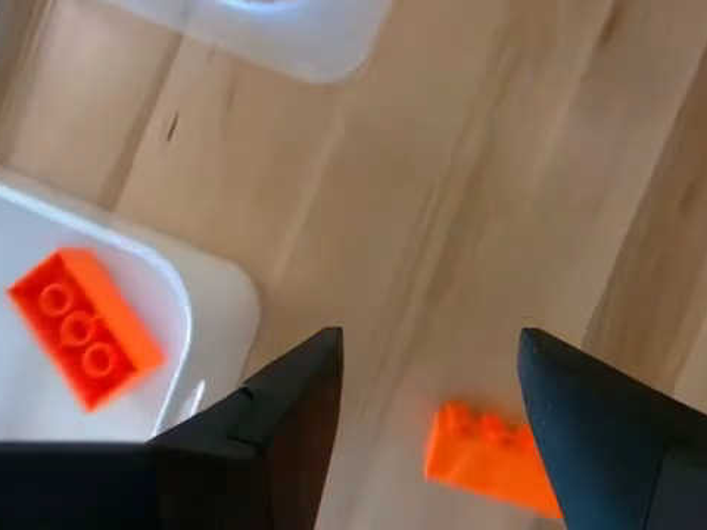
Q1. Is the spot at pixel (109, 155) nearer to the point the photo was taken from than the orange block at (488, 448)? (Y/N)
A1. N.

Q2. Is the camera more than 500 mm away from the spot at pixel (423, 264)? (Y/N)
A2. N.

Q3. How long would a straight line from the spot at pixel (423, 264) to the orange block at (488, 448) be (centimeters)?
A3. 8.0 cm.

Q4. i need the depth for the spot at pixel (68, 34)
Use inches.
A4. 9.4 in.

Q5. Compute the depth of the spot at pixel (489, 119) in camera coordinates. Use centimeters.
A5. 20.4 cm.

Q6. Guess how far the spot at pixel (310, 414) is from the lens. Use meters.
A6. 0.074 m.

